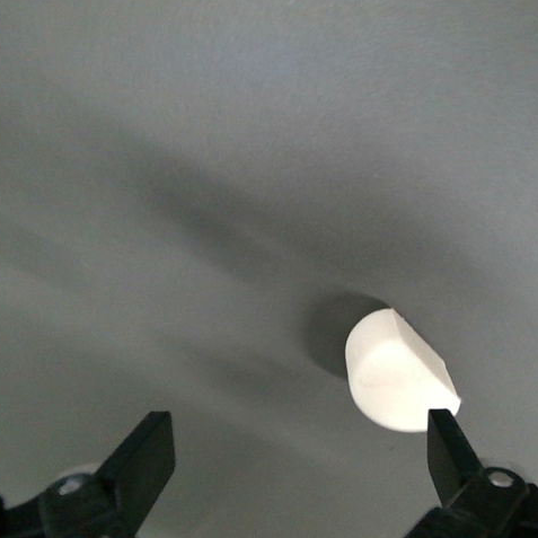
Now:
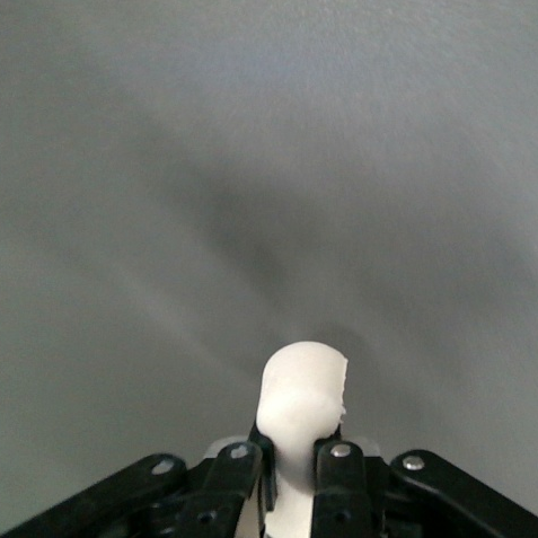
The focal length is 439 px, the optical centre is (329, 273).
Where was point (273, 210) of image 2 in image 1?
[321, 274]
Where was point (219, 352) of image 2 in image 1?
[290, 391]
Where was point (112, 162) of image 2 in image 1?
[184, 262]
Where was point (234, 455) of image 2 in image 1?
on the gripper
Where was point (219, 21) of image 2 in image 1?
[262, 144]
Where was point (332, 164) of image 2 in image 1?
[363, 231]
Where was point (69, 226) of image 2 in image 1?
[152, 317]
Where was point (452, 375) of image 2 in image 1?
[478, 368]
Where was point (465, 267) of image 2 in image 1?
[476, 287]
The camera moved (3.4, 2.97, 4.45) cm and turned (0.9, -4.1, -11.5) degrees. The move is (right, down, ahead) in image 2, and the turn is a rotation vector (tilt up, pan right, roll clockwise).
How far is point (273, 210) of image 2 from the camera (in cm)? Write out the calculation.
Same point in image 1: (321, 274)
Lens distortion: small
Without the rotation = (321, 274) rotated by (-0.9, 4.1, 11.5) degrees = (351, 282)
Parallax in x = 351 - 273 = 78 px
Pixels from centre = 351 - 329 = 22 px
Depth = (focal length * move right - pixels from centre * move ahead) / parallax = (439 * 3.4 - 22 * 4.45) / 78 = (1492.6 - 97.9) / 78 = 1394.7 / 78 = 17.9 cm
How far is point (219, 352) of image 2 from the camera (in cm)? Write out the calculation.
Same point in image 1: (290, 391)
Lens distortion: small
Without the rotation = (290, 391) rotated by (-0.9, 4.1, 11.5) degrees = (298, 391)
Parallax in x = 298 - 219 = 79 px
Pixels from centre = 298 - 329 = -31 px
Depth = (focal length * move right - pixels from centre * move ahead) / parallax = (439 * 3.4 - (-31) * 4.45) / 79 = (1492.6 - (-137.95)) / 79 = 1630.55 / 79 = 20.6 cm
